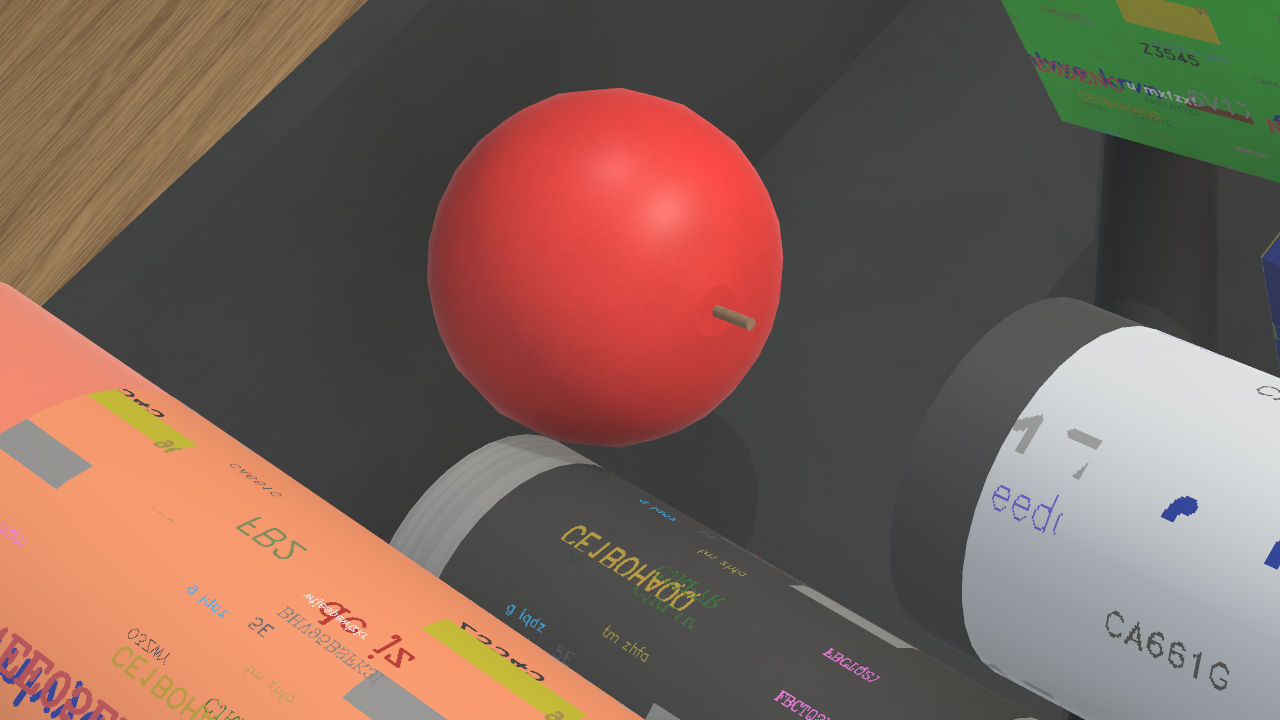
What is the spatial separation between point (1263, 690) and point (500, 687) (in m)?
0.108

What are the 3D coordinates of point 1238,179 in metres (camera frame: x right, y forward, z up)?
(0.141, 0.579, 0.043)

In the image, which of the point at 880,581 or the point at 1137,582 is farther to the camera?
the point at 880,581

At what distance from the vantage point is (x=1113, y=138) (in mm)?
530

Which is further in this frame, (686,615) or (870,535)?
(870,535)

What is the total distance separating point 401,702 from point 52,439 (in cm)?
7.2

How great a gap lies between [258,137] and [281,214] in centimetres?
1.7

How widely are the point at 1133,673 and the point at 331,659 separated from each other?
0.390 ft

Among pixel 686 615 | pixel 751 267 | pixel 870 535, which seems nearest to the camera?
pixel 686 615

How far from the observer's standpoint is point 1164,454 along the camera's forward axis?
0.365 m

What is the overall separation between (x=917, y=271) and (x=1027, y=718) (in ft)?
0.546

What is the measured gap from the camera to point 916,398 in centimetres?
56.3

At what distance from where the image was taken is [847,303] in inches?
23.08

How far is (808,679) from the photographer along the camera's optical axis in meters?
0.446

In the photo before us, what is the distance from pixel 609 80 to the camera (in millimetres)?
567

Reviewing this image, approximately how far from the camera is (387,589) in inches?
14.00

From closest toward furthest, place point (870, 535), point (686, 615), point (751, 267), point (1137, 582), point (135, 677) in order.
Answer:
1. point (135, 677)
2. point (1137, 582)
3. point (686, 615)
4. point (751, 267)
5. point (870, 535)

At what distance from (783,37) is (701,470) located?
4.59 inches

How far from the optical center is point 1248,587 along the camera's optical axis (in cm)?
34.9

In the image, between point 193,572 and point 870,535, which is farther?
point 870,535

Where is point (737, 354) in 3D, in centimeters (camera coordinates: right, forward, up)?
(2.0, 51.0, 0.1)

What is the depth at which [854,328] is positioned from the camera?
58.1 centimetres

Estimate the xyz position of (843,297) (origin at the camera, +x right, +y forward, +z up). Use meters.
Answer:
(0.049, 0.588, 0.015)
